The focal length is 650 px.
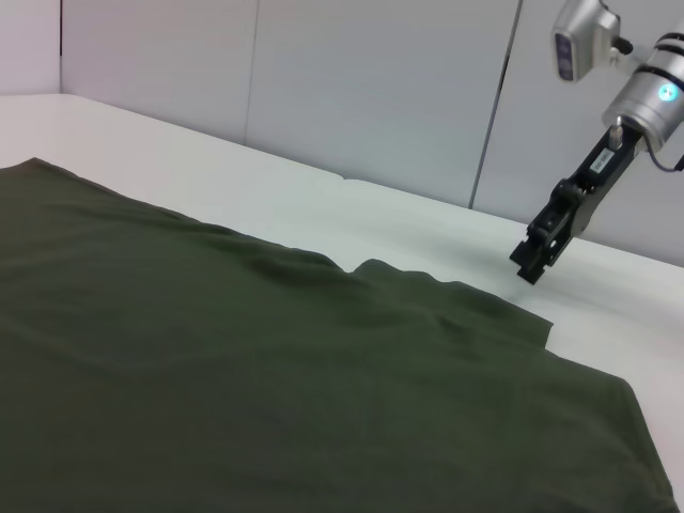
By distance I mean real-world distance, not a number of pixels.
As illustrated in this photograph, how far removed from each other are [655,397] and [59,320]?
1.398 ft

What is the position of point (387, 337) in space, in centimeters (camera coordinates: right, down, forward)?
(3.9, 5.7, 48.9)

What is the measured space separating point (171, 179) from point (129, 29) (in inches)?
16.15

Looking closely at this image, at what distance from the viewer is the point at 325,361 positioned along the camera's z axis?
17.52 inches

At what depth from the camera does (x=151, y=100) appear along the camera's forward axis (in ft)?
3.598

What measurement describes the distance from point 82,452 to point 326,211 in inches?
19.36

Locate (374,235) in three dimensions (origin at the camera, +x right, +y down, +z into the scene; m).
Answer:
(0.044, -0.028, 0.722)

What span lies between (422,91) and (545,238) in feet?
1.224

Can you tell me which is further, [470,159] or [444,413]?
[470,159]

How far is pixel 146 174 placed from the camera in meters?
0.798

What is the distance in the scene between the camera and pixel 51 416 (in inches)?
13.76

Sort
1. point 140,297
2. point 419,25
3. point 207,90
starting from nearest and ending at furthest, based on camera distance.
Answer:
1. point 140,297
2. point 419,25
3. point 207,90

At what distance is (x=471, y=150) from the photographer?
34.73 inches

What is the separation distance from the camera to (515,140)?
0.854 meters

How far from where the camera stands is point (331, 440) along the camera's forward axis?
368mm

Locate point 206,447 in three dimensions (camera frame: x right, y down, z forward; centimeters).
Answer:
(-6.8, 9.8, 34.6)

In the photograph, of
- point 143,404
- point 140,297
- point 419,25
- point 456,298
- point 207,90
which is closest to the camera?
point 143,404

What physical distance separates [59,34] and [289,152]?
1.535ft

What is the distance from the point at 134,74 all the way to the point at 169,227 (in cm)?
55.7

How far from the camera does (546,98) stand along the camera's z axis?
825 millimetres

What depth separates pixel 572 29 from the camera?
1.819 feet

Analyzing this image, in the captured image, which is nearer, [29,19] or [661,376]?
[661,376]

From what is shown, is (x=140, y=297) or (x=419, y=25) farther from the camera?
(x=419, y=25)
